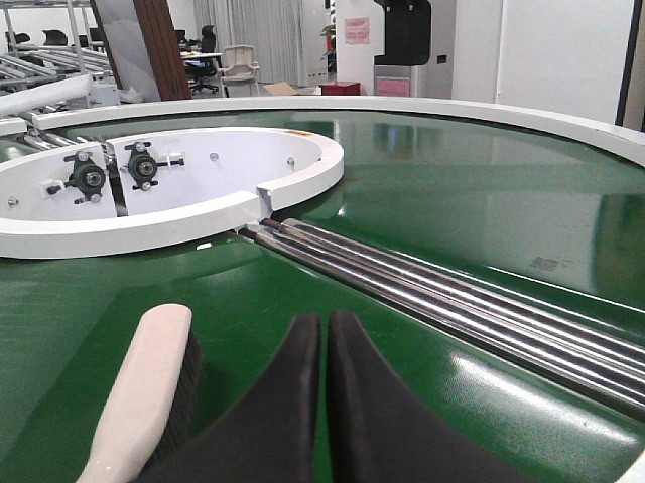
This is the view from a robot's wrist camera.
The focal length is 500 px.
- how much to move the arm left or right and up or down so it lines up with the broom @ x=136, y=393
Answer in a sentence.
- The move is 104 mm to the left and 121 mm down.
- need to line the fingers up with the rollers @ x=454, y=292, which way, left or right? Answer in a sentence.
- The answer is right.
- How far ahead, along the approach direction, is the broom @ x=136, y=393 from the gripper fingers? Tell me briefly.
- Looks like 132 mm.
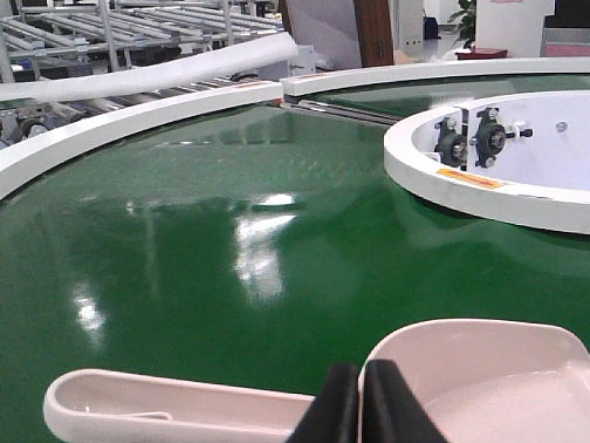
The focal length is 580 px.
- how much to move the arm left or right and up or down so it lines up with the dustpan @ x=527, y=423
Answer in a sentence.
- The move is 99 mm to the right and 136 mm down.
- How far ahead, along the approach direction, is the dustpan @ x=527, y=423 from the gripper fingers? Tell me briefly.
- Looks like 168 mm.
